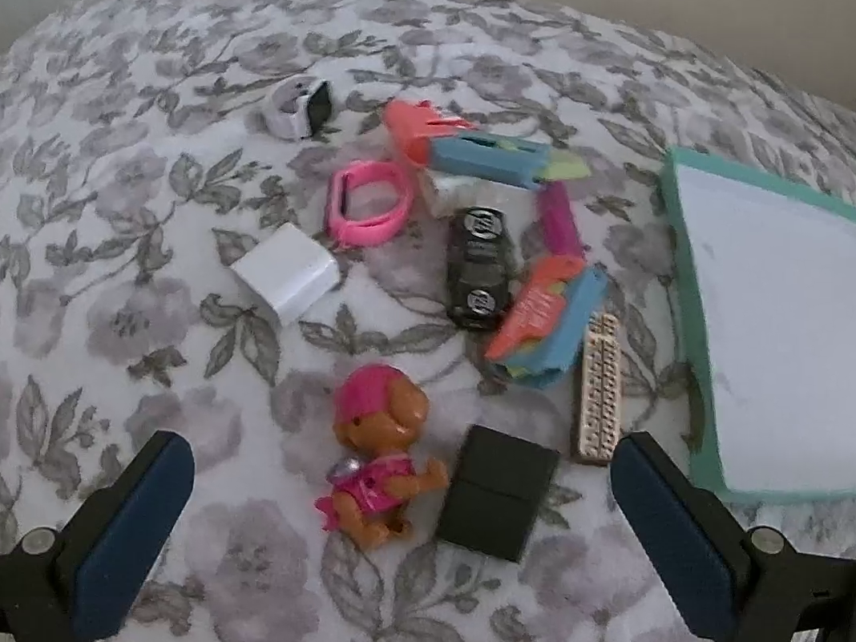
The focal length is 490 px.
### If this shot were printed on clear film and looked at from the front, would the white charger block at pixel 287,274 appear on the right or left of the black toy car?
Left

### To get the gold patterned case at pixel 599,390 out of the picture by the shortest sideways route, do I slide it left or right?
Right

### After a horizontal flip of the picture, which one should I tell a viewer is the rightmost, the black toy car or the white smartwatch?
The white smartwatch

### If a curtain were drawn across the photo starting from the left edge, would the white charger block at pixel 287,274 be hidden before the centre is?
Yes

